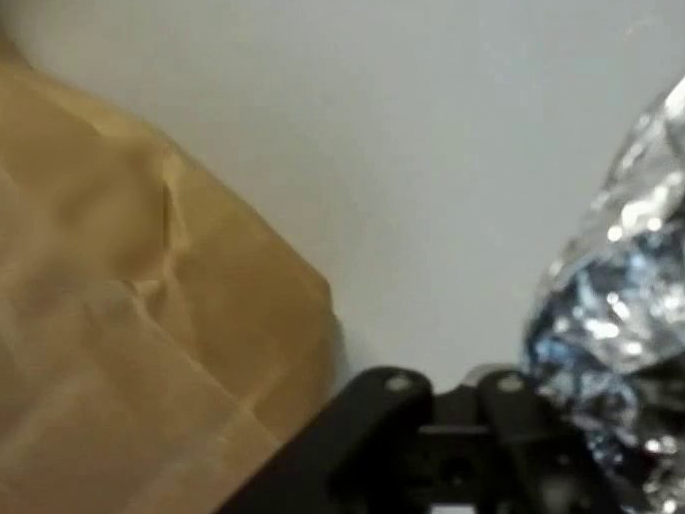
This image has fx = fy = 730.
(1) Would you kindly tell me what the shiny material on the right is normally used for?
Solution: Wrapping or covering food
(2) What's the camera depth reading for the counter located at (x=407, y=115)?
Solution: 24.6 cm
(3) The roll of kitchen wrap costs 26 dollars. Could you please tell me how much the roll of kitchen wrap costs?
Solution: 26 dollars
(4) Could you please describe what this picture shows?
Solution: A black gripper is over a plain pale surface, with a creased brown paper-like item on the left and crumpled silver foil on the right.
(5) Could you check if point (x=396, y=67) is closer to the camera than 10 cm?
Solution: no
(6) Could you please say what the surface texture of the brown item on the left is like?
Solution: Creased and wrinkled
